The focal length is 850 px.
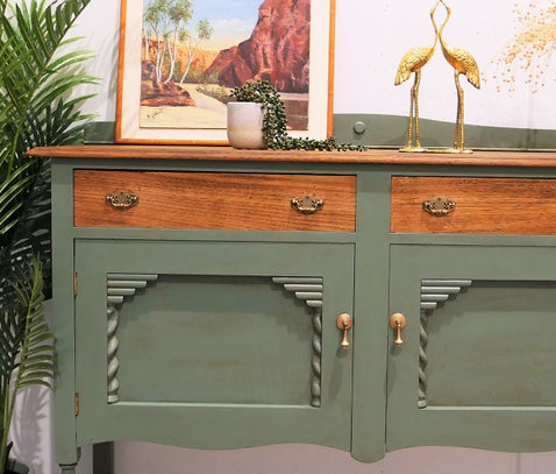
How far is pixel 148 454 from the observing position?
250 cm

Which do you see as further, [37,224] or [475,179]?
[37,224]

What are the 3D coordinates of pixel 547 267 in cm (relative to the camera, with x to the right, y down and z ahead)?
(62, 7, 193)

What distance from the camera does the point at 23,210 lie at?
86.2 inches

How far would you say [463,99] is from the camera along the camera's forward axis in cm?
223

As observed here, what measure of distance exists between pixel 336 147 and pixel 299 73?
364mm

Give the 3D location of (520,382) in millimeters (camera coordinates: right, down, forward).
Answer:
(567, 340, 1965)

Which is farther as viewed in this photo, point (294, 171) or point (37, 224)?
point (37, 224)

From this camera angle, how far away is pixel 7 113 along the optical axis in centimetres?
205

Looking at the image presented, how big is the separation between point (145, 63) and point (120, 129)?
20 cm

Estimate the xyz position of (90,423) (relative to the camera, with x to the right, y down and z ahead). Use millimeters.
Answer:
(-437, 433, 1994)

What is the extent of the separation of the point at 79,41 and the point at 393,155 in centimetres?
103

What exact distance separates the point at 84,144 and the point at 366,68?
0.81 meters

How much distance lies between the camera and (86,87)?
2.43 m

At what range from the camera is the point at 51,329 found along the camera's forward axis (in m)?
2.32

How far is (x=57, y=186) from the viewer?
194cm

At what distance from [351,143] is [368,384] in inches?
27.5

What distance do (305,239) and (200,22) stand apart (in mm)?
797

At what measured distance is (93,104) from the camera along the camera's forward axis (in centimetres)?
243

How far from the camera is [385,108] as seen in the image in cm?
239
